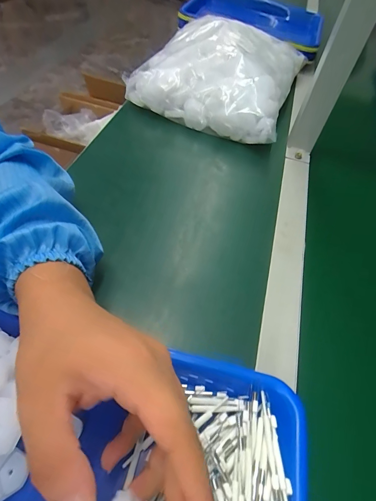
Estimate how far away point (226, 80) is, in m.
0.510
